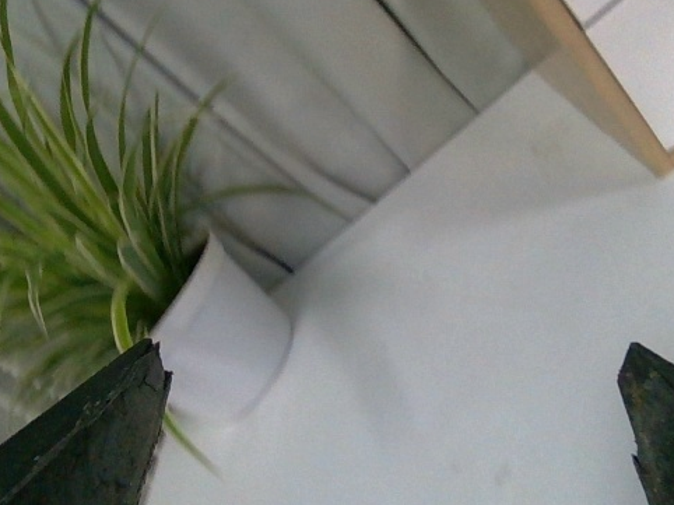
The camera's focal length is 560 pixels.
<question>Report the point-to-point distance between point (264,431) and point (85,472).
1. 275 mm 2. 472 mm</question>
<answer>2</answer>
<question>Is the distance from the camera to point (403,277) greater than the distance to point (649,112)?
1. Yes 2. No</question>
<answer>1</answer>
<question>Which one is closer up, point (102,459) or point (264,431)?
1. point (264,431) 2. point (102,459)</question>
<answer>2</answer>
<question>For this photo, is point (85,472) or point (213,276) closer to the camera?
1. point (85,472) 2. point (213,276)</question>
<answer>1</answer>
